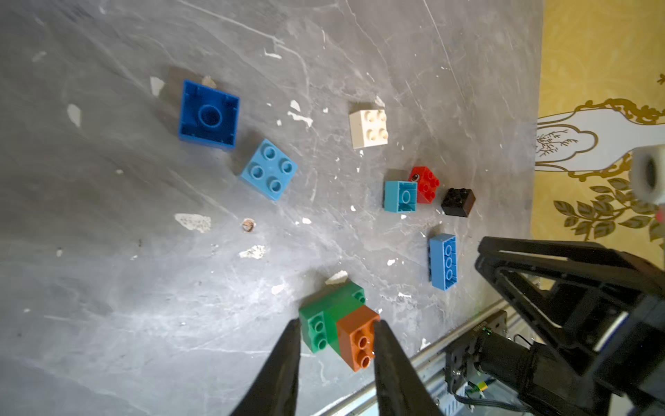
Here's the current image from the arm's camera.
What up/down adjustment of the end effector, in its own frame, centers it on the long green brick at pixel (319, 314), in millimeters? Move the gripper 85 millimeters down.
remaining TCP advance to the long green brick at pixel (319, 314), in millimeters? Estimated 77 millimeters.
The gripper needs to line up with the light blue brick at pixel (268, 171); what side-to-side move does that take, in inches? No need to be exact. Something like 2 inches to the left.
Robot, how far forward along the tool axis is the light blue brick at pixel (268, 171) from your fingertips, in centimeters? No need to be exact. Around 10 centimeters forward.
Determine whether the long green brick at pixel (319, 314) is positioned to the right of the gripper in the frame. nope
